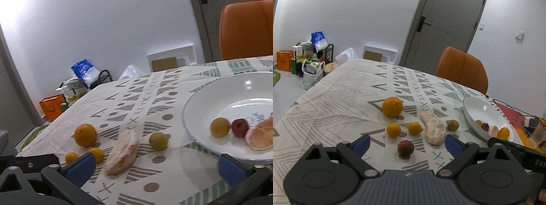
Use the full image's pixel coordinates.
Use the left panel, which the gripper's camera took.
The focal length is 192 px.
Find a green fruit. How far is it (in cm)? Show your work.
Pixel: (220, 127)
Endpoints: (220, 117), (220, 138)
Span in pixels = 138 - 117 = 21 px
Actual span ≈ 2.7 cm
Depth = focal length × actual span / span in pixels = 192 × 2.7 / 21 = 24.7 cm
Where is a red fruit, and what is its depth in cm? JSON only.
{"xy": [239, 127], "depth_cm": 22.4}
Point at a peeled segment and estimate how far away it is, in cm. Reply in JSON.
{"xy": [264, 136], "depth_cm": 20.1}
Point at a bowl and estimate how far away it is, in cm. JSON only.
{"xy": [202, 103], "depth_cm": 29.4}
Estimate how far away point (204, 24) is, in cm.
155.0
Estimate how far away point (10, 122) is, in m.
2.136
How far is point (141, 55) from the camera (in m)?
1.863
